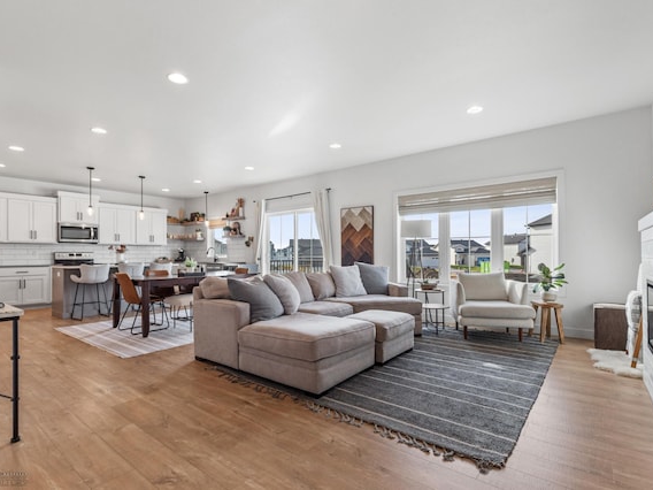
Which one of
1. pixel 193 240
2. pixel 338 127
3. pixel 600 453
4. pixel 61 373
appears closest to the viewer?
pixel 600 453

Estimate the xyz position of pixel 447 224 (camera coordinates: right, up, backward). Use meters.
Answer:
(1.85, 0.31, -5.42)

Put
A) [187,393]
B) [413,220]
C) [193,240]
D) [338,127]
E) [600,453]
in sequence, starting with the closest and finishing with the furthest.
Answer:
[600,453] < [187,393] < [338,127] < [413,220] < [193,240]

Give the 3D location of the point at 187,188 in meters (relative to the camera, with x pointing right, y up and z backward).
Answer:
(-3.24, 1.33, -8.32)

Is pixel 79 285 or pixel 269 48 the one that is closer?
pixel 269 48

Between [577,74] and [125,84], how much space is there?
4074 millimetres

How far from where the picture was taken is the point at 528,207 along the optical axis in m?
4.76

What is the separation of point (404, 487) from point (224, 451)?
935 mm

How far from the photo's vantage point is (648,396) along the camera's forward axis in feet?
8.38

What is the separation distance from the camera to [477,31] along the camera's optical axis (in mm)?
2495

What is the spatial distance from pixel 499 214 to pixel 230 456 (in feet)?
14.9

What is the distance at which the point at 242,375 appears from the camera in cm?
305

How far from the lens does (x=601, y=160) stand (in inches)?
162

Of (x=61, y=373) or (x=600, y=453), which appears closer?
(x=600, y=453)

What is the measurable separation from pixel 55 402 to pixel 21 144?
14.0 ft

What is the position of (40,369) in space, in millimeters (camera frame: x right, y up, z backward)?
(-2587, -1130, -3228)

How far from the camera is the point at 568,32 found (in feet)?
8.32

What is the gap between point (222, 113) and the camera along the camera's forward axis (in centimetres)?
398

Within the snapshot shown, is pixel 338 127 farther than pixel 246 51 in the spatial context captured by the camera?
Yes

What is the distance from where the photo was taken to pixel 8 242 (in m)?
6.63

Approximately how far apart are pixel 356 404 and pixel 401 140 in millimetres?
3677

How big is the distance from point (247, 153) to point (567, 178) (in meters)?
4.40

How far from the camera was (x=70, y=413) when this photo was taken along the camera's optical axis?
7.69 feet
